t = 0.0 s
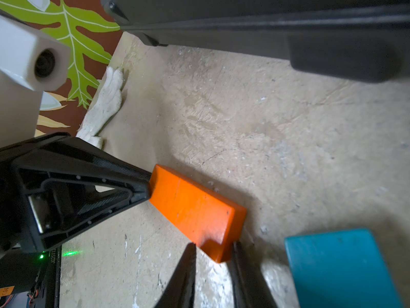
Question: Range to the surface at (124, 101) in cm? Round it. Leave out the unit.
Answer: 29

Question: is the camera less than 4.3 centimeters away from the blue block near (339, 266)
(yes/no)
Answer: no

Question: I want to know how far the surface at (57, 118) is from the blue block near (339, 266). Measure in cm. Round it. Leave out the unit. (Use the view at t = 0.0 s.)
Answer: 63

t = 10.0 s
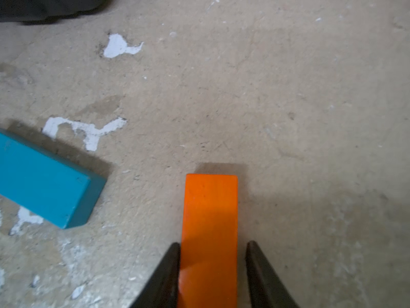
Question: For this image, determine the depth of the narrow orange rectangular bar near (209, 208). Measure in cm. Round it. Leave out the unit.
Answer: 9

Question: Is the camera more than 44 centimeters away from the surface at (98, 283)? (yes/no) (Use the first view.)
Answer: no

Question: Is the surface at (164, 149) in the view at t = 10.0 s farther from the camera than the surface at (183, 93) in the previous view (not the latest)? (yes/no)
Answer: no

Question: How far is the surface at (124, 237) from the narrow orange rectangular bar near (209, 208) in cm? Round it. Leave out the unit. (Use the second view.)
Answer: 6

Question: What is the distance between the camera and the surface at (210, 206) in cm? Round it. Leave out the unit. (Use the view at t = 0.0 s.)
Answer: 10

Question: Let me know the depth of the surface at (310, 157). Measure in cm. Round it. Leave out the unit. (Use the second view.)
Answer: 10

